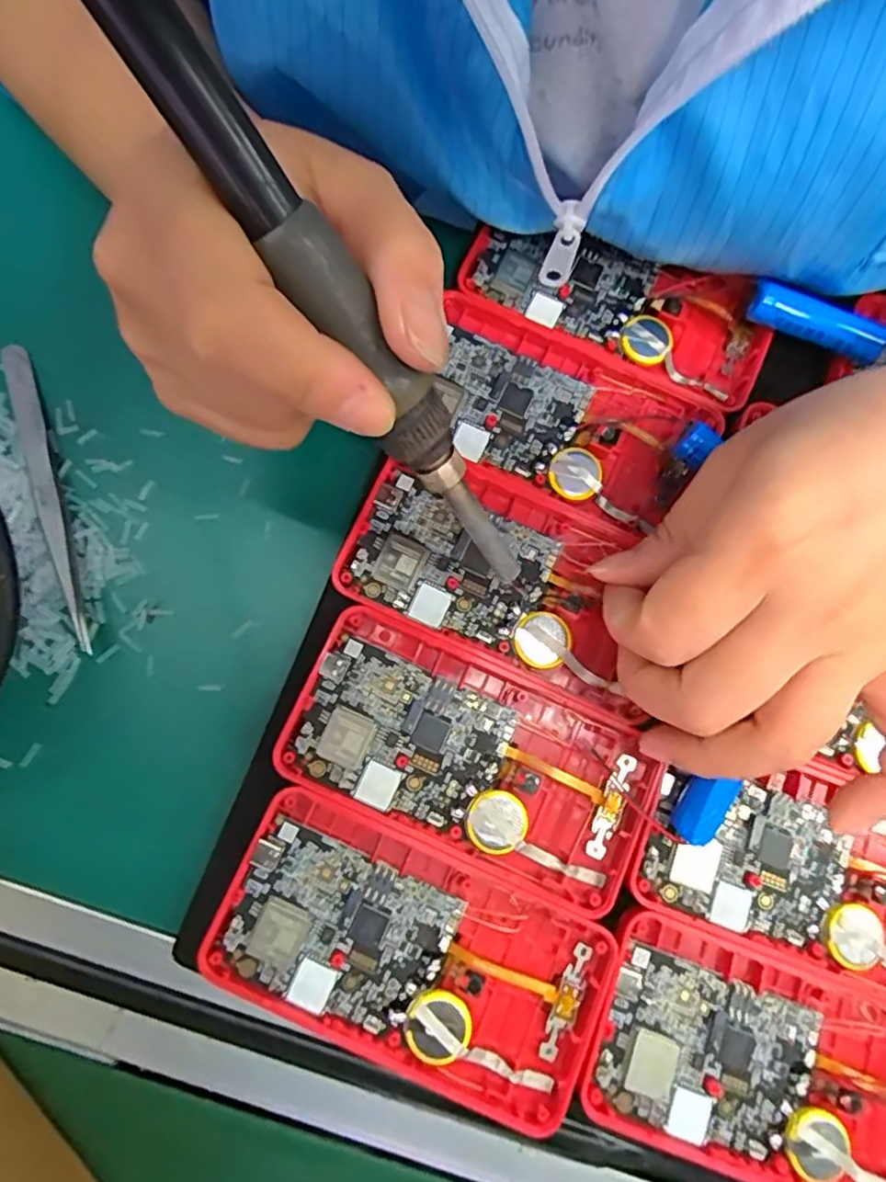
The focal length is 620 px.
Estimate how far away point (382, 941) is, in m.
0.190
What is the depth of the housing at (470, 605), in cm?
22.0
